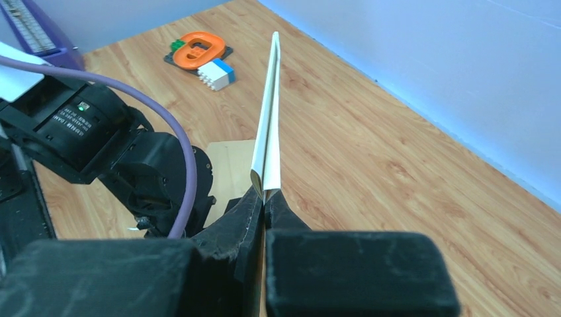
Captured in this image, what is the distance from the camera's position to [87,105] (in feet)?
0.80

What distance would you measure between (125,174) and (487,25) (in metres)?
0.57

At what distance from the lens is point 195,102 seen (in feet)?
2.10

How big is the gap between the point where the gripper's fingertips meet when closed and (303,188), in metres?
0.37

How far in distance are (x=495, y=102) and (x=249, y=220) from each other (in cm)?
58.8

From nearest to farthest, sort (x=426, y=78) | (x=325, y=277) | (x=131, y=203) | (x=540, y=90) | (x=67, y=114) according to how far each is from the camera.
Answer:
(x=325, y=277)
(x=67, y=114)
(x=131, y=203)
(x=540, y=90)
(x=426, y=78)

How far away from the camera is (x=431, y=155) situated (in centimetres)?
55.8

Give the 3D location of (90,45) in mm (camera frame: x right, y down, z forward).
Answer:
(-508, -304, 764)

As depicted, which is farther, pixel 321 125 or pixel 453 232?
pixel 321 125

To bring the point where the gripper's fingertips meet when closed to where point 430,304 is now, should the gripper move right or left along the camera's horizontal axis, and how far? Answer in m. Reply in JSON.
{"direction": "right", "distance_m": 0.022}

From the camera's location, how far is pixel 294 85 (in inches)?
26.60

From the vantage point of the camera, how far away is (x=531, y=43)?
427mm

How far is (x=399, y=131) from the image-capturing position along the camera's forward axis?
1.943ft

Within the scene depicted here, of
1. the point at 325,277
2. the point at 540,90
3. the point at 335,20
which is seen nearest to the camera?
the point at 325,277

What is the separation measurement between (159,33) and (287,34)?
1.199 feet

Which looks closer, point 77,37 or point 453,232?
point 453,232

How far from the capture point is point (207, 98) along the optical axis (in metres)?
0.65

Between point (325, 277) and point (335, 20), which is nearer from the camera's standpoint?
point (325, 277)

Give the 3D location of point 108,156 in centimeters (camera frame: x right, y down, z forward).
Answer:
(-15.7, -0.1, 26.2)

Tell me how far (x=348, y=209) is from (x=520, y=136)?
0.34m

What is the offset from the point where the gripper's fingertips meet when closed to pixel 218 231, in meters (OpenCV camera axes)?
(-0.012, 0.004, -0.064)

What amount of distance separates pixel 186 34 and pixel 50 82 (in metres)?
0.58

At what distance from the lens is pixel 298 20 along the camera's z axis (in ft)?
2.67

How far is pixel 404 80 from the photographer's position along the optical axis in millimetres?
635

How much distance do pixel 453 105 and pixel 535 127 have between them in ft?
0.45

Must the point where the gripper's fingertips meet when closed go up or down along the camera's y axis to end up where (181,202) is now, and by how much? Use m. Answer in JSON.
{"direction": "down", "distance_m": 0.023}

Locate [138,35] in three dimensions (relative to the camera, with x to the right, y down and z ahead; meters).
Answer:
(-0.393, -0.345, 0.797)
